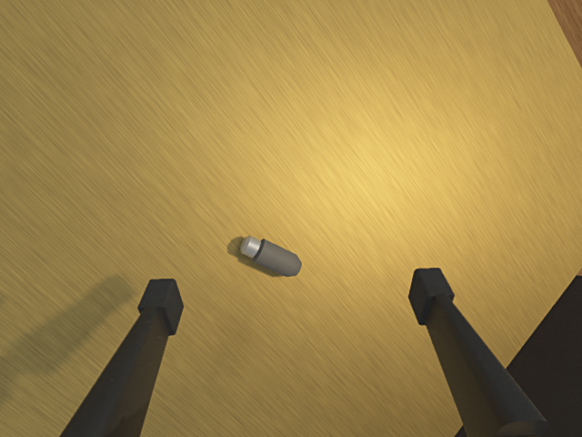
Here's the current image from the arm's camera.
- Who is nearer to the camera, the plug at <271, 256> or the spot at pixel <515, 148>?
- the plug at <271, 256>
- Is the spot at pixel <46, 127> nearer to the point the photo was taken from than the spot at pixel <578, 375>? (yes/no)
- yes
- How far away from the viewer does the spot at pixel <576, 312> sit?
- about 24 inches
- Guess how far the spot at pixel <401, 235> is from the lens.
- about 13 inches
- Along the viewing direction, how far away is the spot at pixel <272, 122>?
- about 12 inches
